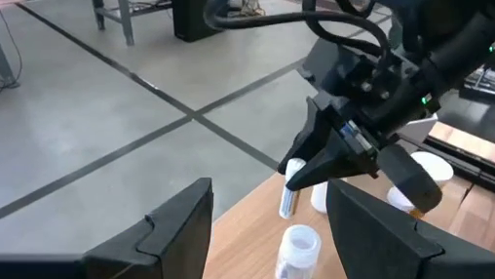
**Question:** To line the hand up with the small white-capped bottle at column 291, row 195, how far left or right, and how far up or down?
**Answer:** Lining the jaws up with the small white-capped bottle at column 291, row 195 requires a translation of 1.3 in right and 4.1 in down.

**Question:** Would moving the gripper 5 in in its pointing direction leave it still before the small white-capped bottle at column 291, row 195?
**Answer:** Yep.

